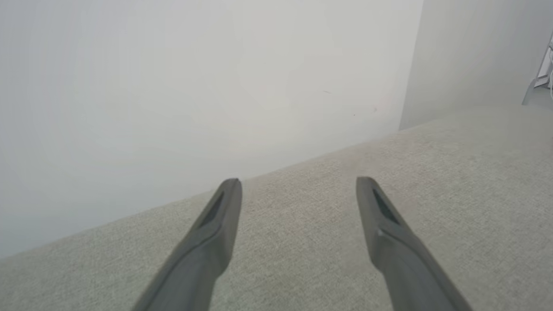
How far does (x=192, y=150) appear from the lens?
464mm

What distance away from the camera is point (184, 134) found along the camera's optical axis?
1.471ft

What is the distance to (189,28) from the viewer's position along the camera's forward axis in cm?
38.4

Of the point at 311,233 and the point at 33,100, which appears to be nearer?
the point at 311,233

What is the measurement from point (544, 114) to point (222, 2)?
550 millimetres

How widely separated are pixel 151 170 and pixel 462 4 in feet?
2.540

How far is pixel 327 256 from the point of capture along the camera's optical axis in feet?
0.677

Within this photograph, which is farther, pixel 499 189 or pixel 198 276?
pixel 499 189

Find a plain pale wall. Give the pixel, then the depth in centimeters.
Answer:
(163, 52), 38.3 centimeters

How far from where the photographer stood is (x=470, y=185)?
26.2 cm

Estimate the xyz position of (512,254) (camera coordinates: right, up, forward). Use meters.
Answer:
(0.167, -0.072, 0.190)

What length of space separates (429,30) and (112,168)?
0.691 meters

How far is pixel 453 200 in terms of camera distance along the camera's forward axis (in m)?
0.246

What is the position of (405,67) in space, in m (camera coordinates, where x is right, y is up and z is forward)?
(0.302, 0.209, 0.637)

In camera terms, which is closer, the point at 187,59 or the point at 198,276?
the point at 198,276

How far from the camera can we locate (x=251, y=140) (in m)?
0.512

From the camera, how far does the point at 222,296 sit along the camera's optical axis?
0.188 meters

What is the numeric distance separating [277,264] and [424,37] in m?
0.643
